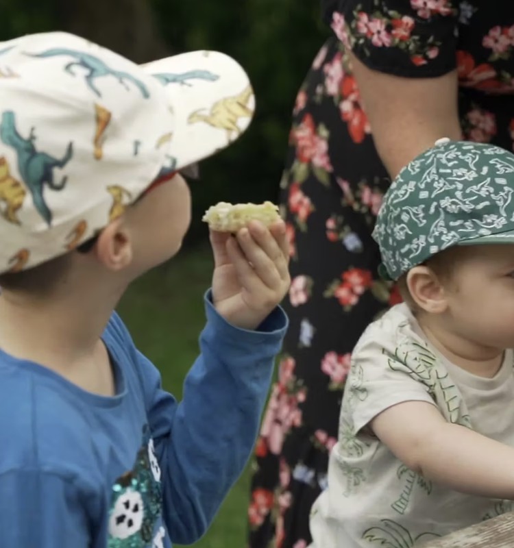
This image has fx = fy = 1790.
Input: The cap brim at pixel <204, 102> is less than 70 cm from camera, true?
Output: no
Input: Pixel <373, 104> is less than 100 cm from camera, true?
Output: no
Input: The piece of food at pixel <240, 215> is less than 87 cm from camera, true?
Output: no
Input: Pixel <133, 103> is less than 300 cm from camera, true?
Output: yes
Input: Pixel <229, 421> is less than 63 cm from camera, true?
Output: no
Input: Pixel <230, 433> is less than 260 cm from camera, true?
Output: yes
